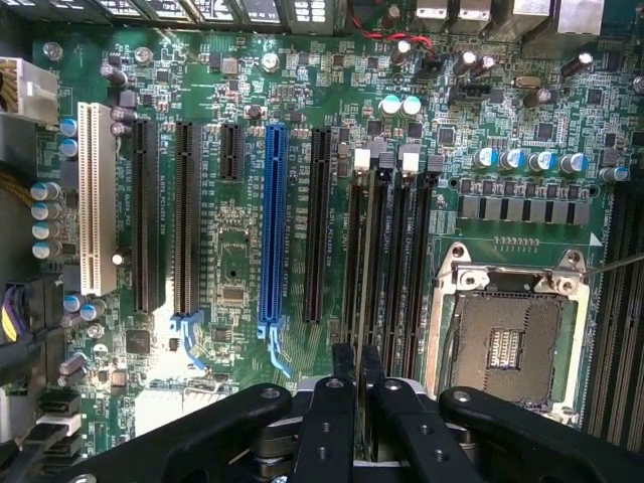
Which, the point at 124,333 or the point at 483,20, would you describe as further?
the point at 124,333

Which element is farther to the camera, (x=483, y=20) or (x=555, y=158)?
(x=555, y=158)

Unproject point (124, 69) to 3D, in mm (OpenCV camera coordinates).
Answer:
(-90, -81, 179)

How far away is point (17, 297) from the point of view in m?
0.163

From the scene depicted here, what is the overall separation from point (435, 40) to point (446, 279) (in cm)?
10.9

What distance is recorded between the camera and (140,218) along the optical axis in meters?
0.181

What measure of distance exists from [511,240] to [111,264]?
0.189m

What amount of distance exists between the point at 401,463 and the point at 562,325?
149 mm

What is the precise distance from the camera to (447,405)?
0.101 m

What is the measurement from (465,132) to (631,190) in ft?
0.265

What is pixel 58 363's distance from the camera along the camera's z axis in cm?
19.3

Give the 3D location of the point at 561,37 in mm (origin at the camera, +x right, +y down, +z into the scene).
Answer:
(95, -82, 154)

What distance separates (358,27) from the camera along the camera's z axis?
0.173 metres

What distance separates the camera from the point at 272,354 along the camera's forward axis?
7.08 inches

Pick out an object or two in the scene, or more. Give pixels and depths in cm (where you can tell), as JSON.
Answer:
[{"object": "ram", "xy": [366, 263]}, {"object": "long blue socket", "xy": [273, 221], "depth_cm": 18.1}, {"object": "white socket", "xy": [95, 201], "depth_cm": 17.2}, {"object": "square silver processor socket", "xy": [507, 336], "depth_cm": 19.3}]

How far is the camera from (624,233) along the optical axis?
18.4 centimetres

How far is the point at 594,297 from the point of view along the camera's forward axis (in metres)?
0.191
